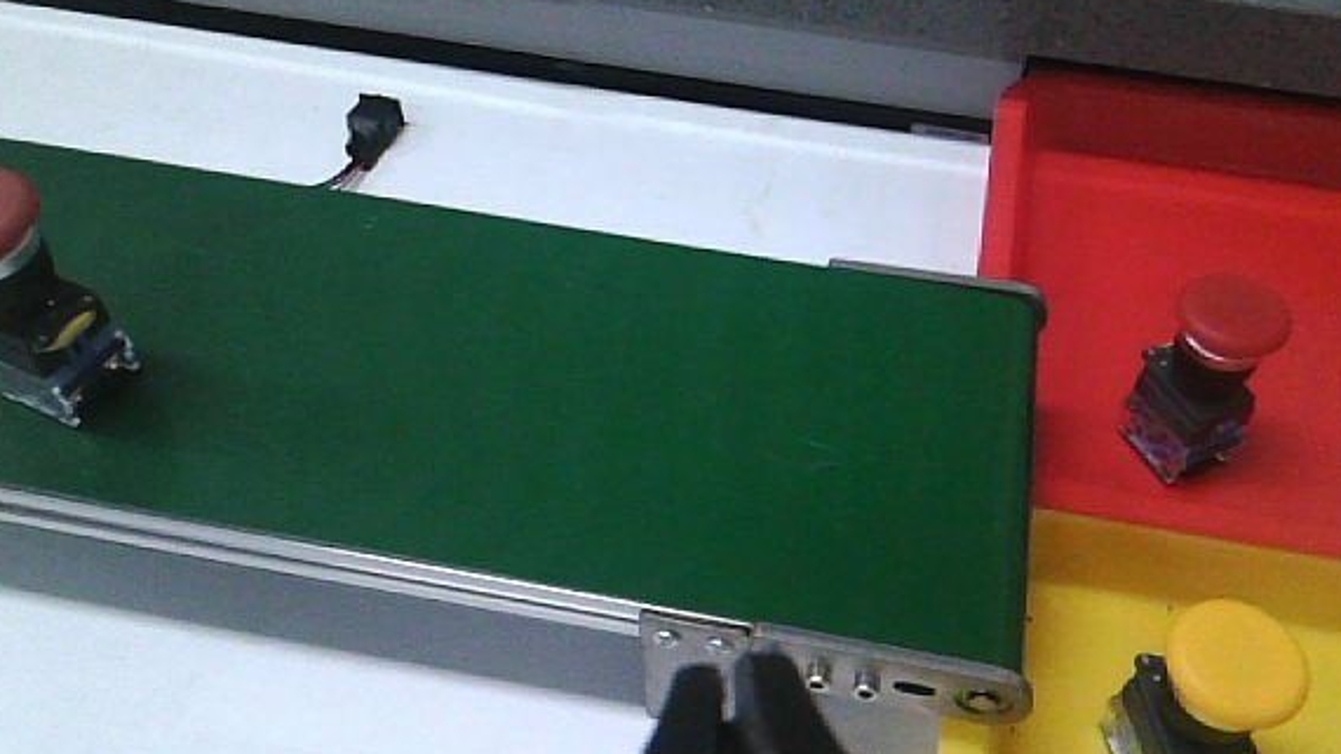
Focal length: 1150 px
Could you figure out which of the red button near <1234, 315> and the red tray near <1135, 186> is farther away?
the red tray
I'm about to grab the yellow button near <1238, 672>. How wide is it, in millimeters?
about 37 mm
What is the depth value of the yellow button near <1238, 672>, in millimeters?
about 317 mm
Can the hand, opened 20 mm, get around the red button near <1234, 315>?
no
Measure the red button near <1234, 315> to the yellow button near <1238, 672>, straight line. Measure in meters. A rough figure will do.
about 0.14 m
